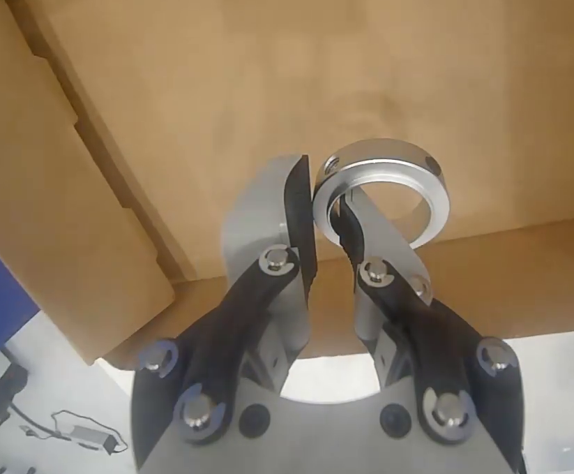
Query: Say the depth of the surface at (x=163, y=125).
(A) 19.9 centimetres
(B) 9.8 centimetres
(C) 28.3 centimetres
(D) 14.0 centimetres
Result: A
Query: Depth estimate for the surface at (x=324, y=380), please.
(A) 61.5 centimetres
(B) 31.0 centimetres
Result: B
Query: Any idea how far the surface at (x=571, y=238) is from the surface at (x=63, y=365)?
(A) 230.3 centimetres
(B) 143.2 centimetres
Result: A
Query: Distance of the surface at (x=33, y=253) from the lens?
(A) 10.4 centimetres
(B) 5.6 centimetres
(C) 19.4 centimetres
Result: C
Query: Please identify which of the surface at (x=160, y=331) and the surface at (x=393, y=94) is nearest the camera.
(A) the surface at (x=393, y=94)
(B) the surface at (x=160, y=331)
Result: A
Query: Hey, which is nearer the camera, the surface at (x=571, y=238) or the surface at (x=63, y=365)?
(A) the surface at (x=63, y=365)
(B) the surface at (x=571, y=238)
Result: B
